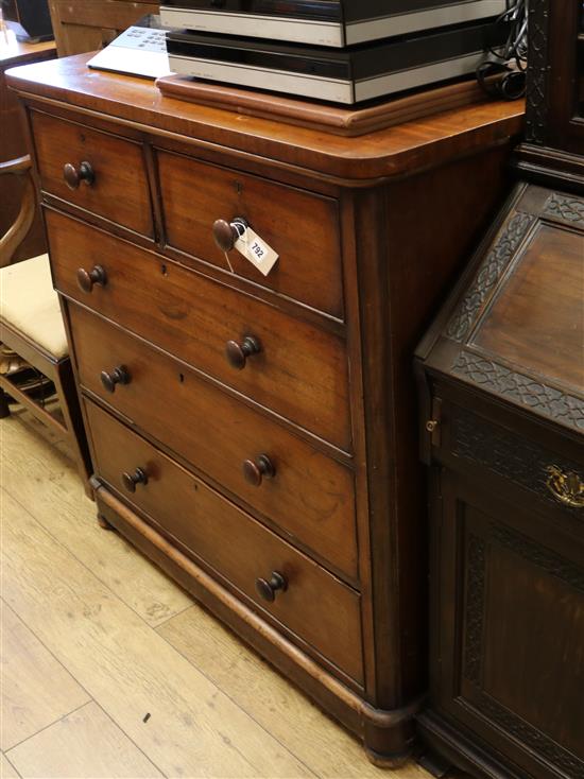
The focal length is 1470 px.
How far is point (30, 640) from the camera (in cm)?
302.5
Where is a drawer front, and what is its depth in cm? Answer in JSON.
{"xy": [209, 326], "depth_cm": 256.7}
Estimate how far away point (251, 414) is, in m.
2.561
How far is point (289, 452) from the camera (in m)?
2.500
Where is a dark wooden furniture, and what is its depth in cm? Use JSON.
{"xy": [265, 360], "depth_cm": 244.6}
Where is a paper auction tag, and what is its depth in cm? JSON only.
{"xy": [256, 250], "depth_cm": 233.1}
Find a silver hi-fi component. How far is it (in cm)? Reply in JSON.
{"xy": [336, 64], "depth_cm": 216.7}
